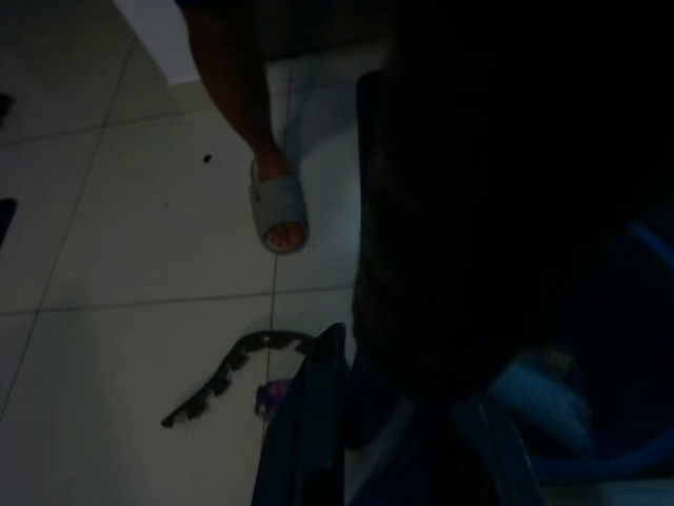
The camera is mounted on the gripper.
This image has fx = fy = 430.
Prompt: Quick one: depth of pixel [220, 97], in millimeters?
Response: 680

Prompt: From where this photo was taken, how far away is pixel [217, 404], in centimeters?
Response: 75.4

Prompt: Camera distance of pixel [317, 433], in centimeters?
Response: 7.0

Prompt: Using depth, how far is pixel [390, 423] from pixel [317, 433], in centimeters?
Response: 1.3

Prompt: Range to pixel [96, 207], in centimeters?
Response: 97.0

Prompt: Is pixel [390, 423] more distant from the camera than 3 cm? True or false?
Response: True.

